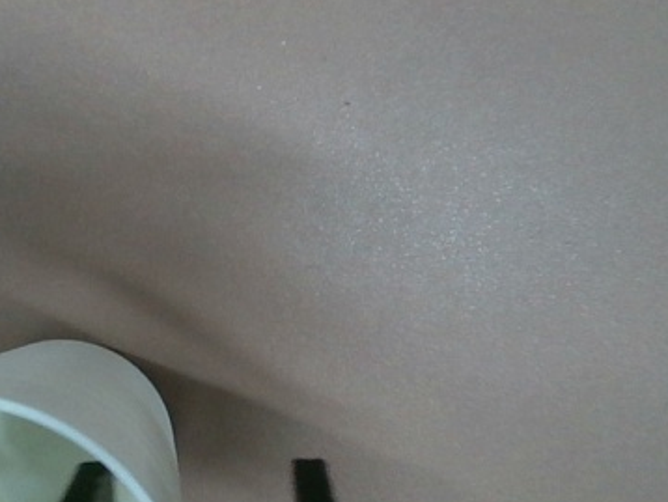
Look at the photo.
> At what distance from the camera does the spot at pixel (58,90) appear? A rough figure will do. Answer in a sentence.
The camera is separated from the spot at pixel (58,90) by 17 centimetres.
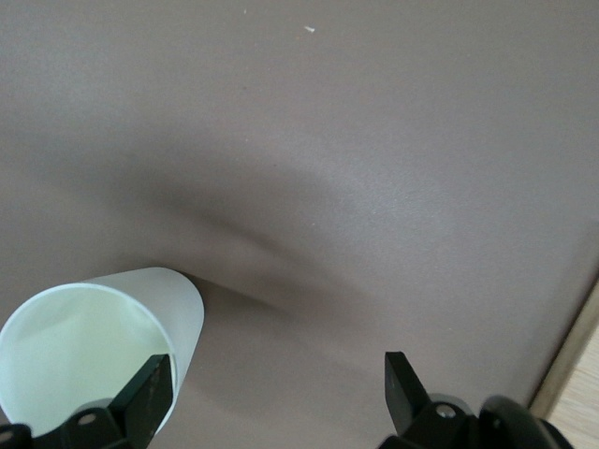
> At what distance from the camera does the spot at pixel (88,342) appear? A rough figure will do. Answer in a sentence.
The camera is separated from the spot at pixel (88,342) by 20 centimetres.
